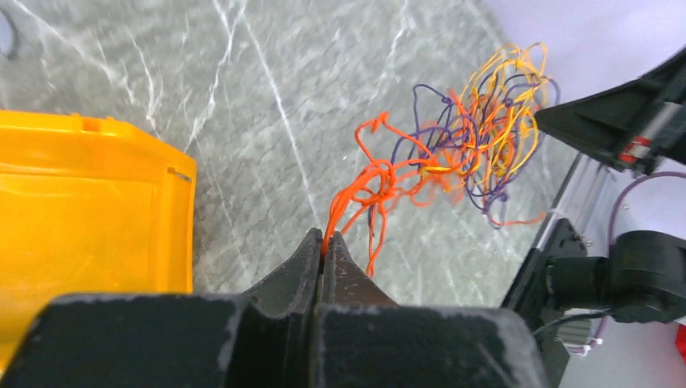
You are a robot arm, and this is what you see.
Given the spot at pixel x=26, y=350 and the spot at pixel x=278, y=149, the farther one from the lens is the spot at pixel x=278, y=149.
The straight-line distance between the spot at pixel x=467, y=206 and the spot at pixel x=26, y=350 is 0.423m.
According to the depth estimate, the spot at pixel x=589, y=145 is 0.293m from the camera.
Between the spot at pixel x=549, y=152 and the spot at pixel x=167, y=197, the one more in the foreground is the spot at pixel x=167, y=197.
